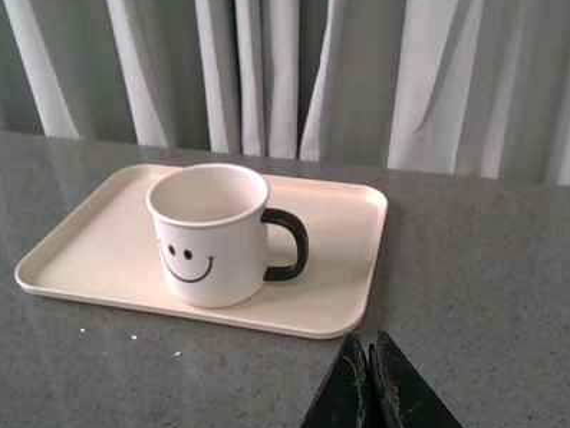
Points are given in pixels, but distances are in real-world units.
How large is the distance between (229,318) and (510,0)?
15.19 inches

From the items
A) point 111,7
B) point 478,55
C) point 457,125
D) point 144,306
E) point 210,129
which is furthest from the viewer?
point 210,129

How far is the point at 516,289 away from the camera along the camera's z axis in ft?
1.553

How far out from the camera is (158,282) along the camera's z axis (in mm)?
499

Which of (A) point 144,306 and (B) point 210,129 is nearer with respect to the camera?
(A) point 144,306

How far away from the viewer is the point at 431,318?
0.449 m

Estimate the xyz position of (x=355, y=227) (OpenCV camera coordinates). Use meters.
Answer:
(0.070, 0.014, 0.559)

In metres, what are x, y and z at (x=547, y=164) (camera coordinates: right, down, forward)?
(0.297, -0.056, 0.628)

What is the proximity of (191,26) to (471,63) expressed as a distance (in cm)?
31.6

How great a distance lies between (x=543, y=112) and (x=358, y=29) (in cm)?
21.8

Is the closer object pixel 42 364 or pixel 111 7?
pixel 42 364

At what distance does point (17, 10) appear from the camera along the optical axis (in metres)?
0.677

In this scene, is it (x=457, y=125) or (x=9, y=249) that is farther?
(x=457, y=125)

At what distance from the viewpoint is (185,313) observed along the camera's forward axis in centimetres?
45.3

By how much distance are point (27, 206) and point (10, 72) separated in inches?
9.84

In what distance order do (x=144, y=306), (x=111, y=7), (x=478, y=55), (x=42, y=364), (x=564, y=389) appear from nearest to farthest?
(x=564, y=389)
(x=42, y=364)
(x=144, y=306)
(x=478, y=55)
(x=111, y=7)

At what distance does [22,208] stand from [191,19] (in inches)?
10.94

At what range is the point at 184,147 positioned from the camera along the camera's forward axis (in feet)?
2.474

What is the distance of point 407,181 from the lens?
639 millimetres

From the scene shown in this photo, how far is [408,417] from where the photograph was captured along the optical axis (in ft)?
0.245

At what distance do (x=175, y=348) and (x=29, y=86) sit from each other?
499mm

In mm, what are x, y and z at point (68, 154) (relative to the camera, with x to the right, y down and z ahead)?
(-270, -74, 731)

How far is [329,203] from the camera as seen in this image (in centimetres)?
60.1
